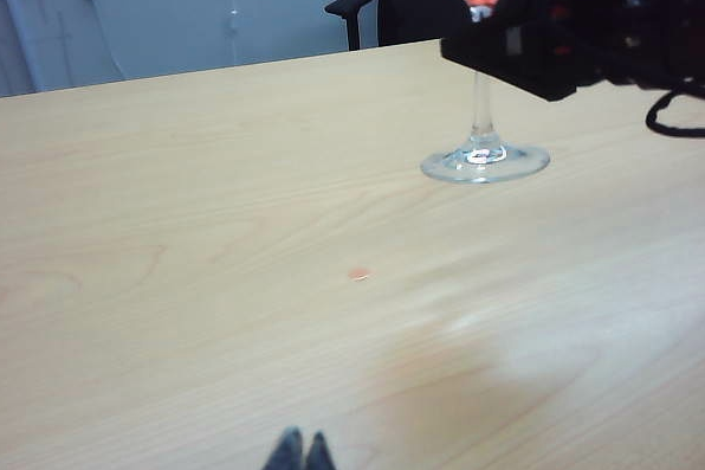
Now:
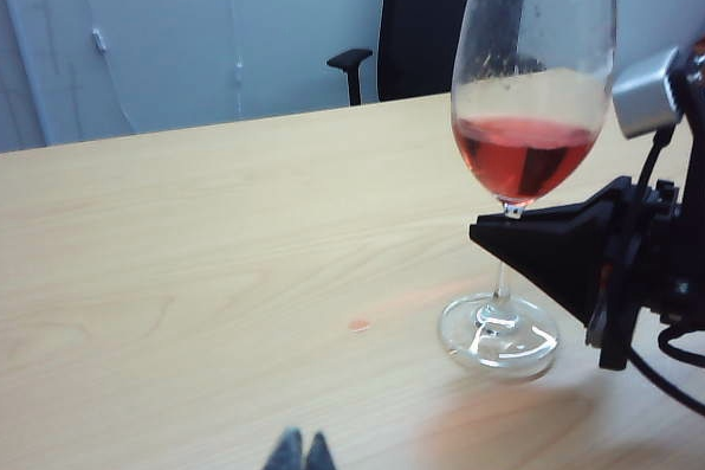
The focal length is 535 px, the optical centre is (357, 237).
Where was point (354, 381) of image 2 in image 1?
[354, 330]
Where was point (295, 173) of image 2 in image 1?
[291, 119]
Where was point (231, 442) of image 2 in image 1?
[227, 390]
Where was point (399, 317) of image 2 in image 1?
[400, 266]
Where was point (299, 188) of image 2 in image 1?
[296, 135]
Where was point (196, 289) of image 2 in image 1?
[190, 237]
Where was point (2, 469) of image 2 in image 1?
out of view
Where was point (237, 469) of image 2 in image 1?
[233, 417]
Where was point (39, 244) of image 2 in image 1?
[26, 192]
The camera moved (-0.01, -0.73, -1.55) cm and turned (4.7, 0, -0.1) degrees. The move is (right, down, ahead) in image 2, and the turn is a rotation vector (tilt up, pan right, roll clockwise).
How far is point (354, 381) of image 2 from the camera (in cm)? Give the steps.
Match in image 1: (354, 330)
Lens distortion: small
With the camera's turn undone = (354, 330) rotated by (-4.7, 0, 0.1) degrees = (354, 376)
Disparity in y = 376 - 381 = -5 px, too small to triangulate
Depth ≈ 31.5 cm
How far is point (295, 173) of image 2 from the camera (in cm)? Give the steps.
Match in image 1: (291, 119)
Lens distortion: small
With the camera's turn undone = (291, 119) rotated by (-4.7, 0, 0.1) degrees = (292, 164)
Disparity in y = 164 - 173 = -9 px, too small to triangulate
Depth ≈ 57.8 cm
